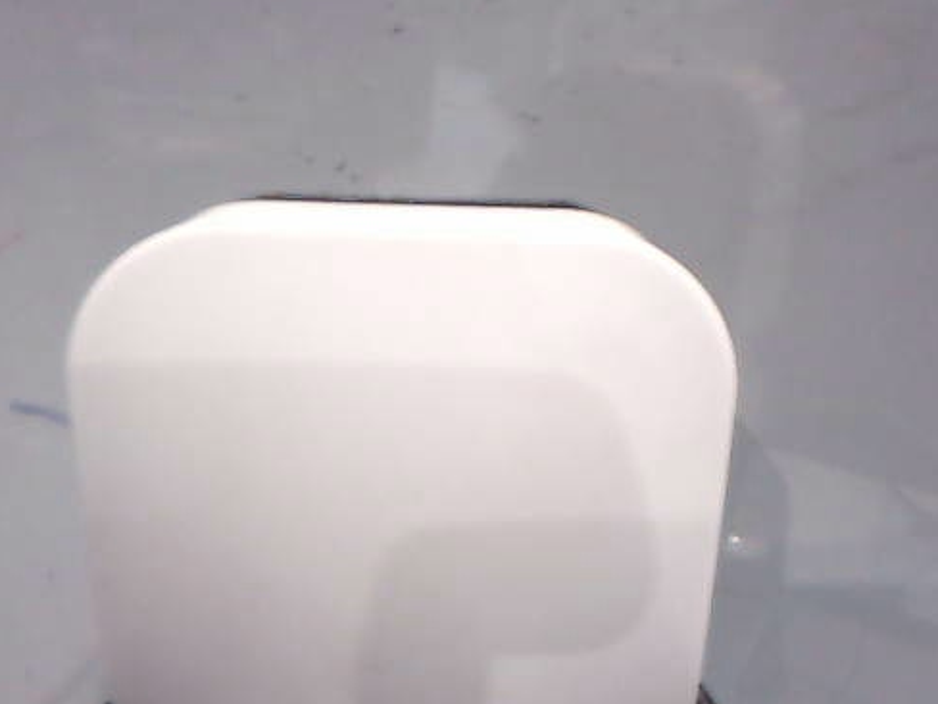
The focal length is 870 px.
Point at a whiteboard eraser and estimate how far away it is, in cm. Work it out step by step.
Location: (400, 518)
Opposite edges: (89, 522), (719, 522)
Apparent span = 719 - 89 = 630 px
True span ~ 5.3 cm
Distance from the camera = focal length * true span / apparent span = 870 * 5.3 / 630 = 7.3 cm
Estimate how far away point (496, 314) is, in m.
0.07
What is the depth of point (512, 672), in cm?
7.9
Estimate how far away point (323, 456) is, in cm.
7.1
